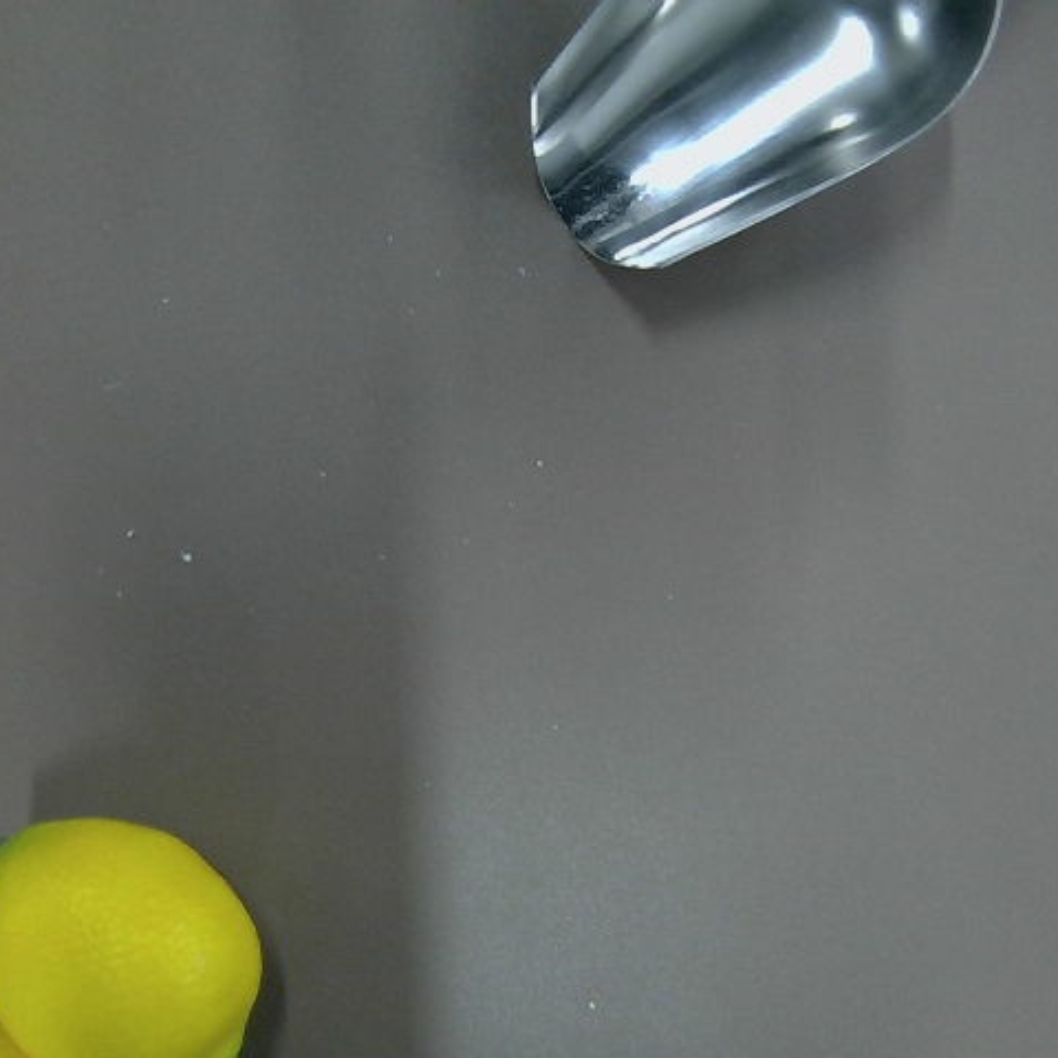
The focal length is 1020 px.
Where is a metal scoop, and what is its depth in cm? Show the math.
Pixel: (691, 120)
Opposite edges: (534, 134), (920, 134)
Span in pixels = 920 - 534 = 386 px
True span ~ 11.7 cm
Distance = focal length * true span / span in pixels = 1020 * 11.7 / 386 = 30.9 cm
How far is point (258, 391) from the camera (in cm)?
33.2
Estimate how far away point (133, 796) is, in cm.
33.5
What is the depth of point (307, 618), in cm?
33.5
